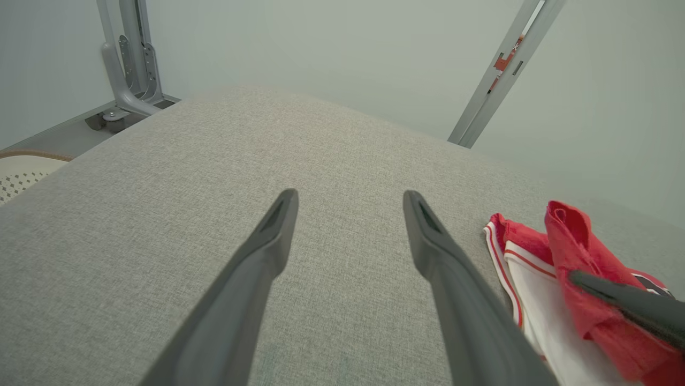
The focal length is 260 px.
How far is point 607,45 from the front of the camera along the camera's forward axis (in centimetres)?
55.4

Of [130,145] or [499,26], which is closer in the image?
[130,145]

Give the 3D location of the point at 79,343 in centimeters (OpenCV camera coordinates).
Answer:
(-15.9, 9.7, 14.6)

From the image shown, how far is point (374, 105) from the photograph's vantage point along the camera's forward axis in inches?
29.77

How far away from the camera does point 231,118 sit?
35.2 cm

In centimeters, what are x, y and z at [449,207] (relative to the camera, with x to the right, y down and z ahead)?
(12.4, 2.7, 30.1)

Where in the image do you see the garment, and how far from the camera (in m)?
[577, 252], 0.192 m

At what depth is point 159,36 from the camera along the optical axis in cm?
77.7

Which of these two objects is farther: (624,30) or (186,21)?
(186,21)

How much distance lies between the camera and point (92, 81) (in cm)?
69.8

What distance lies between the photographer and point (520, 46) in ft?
1.96

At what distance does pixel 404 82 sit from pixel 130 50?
2.772 feet

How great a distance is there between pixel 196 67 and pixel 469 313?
3.214ft

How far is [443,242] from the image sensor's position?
78 millimetres

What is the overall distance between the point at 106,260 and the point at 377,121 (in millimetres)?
395

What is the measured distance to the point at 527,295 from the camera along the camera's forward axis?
0.23m

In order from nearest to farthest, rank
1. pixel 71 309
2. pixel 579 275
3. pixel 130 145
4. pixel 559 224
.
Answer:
pixel 71 309 → pixel 579 275 → pixel 559 224 → pixel 130 145

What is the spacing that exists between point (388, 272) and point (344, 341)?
0.220 feet
